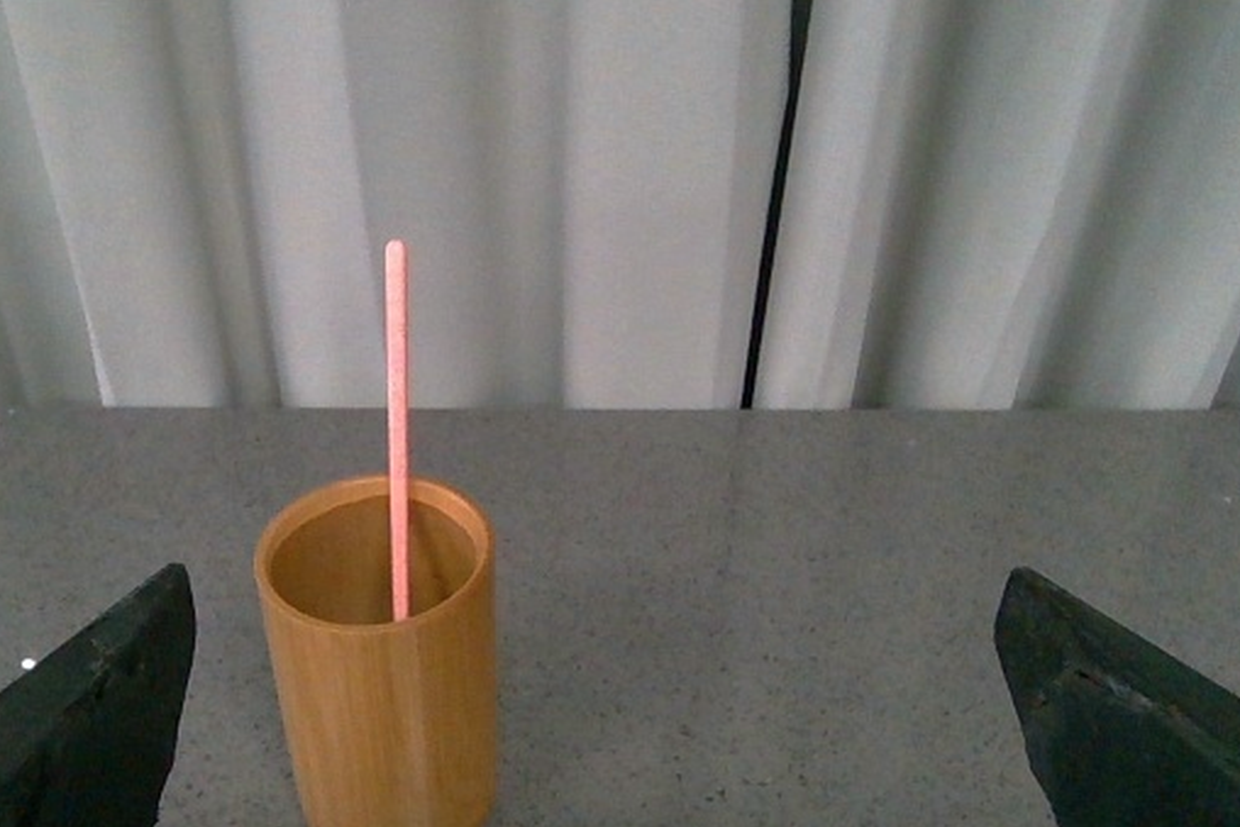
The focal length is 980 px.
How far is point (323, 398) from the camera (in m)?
0.66
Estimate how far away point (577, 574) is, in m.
0.51
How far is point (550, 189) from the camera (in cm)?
60.6
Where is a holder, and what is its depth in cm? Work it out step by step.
Location: (379, 674)
Edges: (275, 677), (495, 669)
Size in the image = sqrt((495 - 275)^2 + (677 - 669)^2) = 220 px
Real size: about 7.5 cm
Depth = focal length * real size / size in the image = 980 * 7.5 / 220 = 33.4 cm
